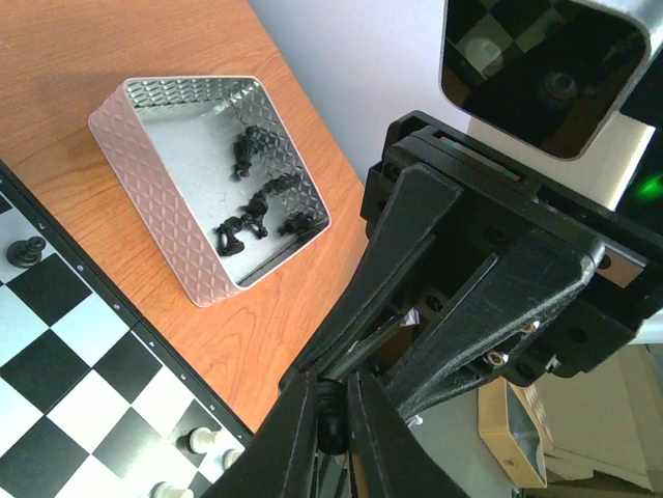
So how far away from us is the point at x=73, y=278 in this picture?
About 23.8 centimeters.
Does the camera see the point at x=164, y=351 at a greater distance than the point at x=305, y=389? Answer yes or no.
Yes.
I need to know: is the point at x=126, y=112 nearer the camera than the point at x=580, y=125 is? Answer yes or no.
No.
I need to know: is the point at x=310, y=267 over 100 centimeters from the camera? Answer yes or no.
No.
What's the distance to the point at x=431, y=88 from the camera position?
About 60.1 centimeters.
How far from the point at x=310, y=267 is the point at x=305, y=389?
About 38.3 centimeters.
